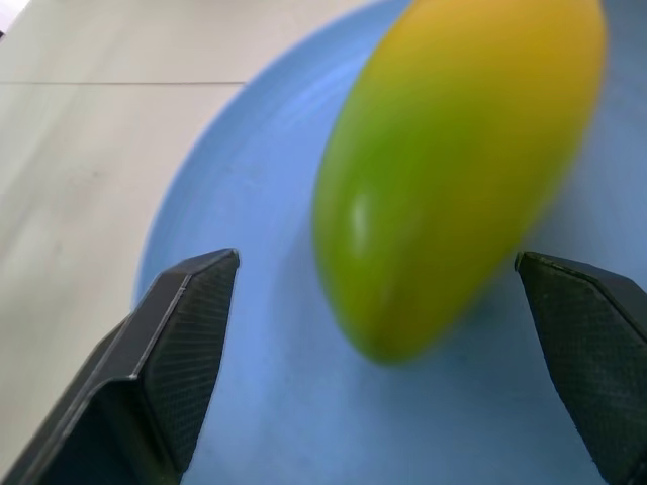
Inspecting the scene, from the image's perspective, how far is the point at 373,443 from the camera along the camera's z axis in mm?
103

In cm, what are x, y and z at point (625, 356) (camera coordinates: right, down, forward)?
(5.0, 1.8, 6.4)

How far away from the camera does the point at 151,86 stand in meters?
0.260

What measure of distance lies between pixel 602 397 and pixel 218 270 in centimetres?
7.6

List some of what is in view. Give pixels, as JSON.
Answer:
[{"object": "fruit", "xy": [455, 182]}]

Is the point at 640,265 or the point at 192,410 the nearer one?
the point at 192,410

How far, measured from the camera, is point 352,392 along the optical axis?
10.9 cm

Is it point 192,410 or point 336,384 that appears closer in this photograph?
point 192,410

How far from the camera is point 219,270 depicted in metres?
0.086

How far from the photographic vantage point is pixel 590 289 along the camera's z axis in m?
0.072

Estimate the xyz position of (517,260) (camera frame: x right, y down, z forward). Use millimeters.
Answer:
(48, 4, 97)

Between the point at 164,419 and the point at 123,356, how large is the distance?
12 millimetres

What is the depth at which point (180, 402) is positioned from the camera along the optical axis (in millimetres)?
66

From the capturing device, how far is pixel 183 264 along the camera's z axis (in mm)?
84

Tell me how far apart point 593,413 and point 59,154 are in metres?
0.325

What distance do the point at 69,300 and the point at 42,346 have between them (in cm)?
2.5

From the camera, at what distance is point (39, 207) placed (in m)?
0.259

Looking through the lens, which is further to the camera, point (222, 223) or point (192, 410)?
point (222, 223)
